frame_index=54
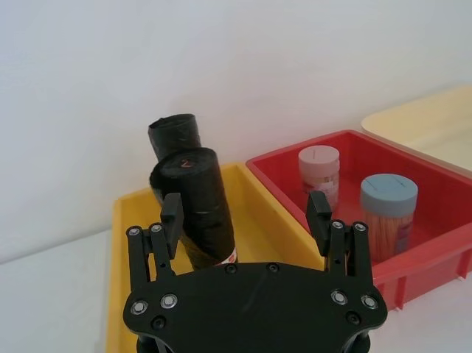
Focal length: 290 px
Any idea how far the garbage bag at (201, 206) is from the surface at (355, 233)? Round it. 11 centimeters
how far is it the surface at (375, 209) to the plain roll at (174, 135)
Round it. 22 centimeters
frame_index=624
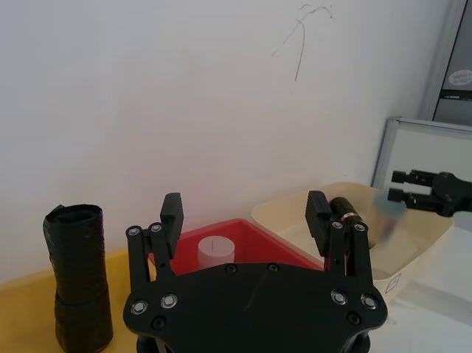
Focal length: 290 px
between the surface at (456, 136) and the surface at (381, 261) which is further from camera The surface at (456, 136)
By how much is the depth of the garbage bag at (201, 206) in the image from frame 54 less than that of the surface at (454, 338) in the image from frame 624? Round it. 20 centimeters
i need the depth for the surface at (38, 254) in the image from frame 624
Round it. 35 centimeters
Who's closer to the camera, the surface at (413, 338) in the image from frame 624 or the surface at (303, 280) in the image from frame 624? The surface at (303, 280) in the image from frame 624
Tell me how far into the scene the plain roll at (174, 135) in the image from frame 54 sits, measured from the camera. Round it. 30 centimeters
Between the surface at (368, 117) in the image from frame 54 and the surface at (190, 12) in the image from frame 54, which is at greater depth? The surface at (368, 117) in the image from frame 54
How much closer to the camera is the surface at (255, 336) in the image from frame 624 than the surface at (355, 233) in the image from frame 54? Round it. 5 centimeters
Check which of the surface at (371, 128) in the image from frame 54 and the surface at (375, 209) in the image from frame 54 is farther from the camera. The surface at (371, 128) in the image from frame 54
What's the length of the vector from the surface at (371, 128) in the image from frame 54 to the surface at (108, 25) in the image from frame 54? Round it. 41 centimeters
